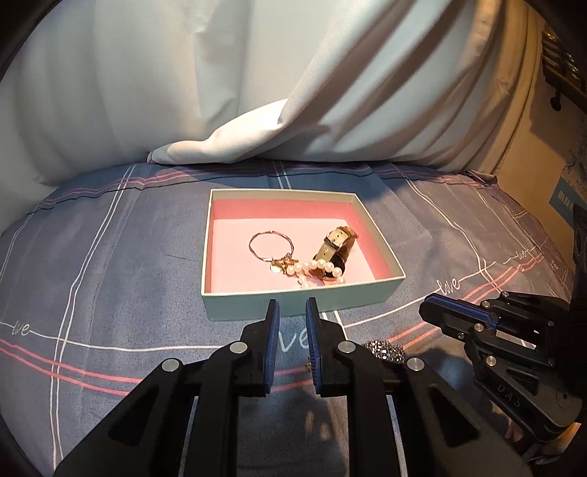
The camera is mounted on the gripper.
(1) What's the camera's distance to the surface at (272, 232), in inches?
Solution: Its depth is about 11.6 inches.
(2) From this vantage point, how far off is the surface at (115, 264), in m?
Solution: I'd say 0.219 metres.
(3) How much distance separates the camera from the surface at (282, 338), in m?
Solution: It's roughly 0.198 metres from the lens.
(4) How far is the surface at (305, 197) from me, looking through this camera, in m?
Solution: 0.299 metres.
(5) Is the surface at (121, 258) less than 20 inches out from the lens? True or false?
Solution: True
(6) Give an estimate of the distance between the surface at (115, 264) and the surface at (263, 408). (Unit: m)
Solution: Approximately 0.240 metres.
